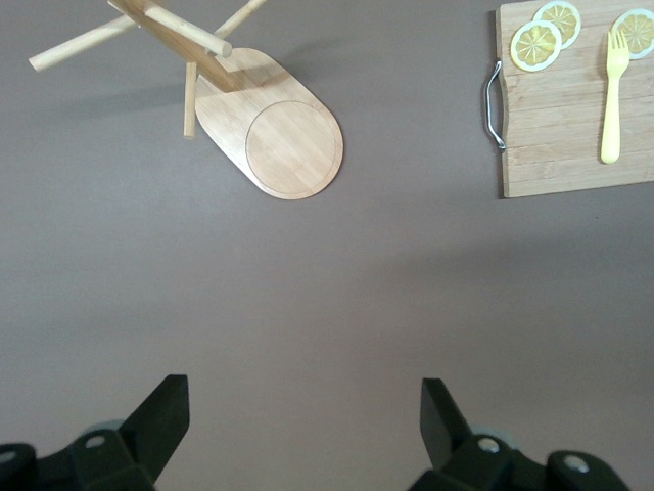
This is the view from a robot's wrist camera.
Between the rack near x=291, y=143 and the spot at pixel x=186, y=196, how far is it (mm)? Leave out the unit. 163
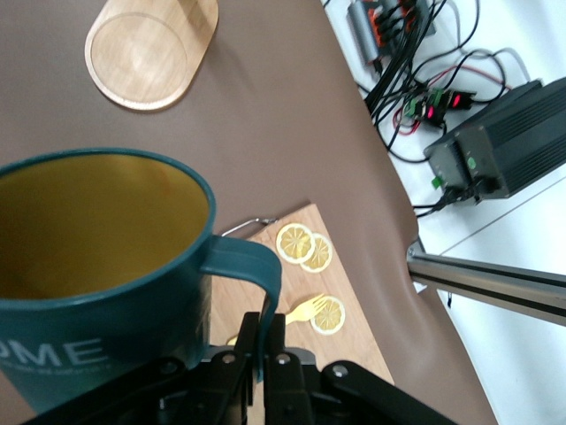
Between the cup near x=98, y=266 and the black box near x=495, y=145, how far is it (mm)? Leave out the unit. 534
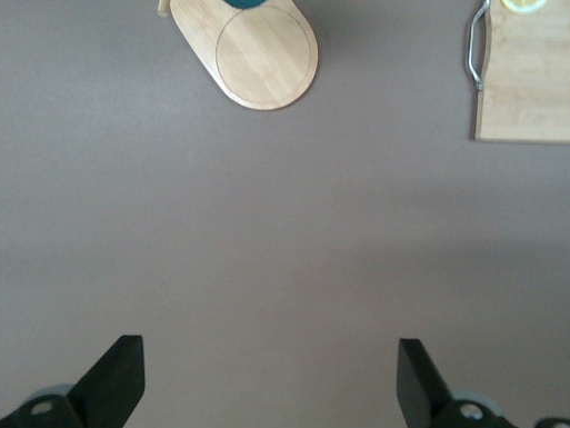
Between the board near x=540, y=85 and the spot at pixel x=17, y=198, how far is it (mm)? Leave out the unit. 700
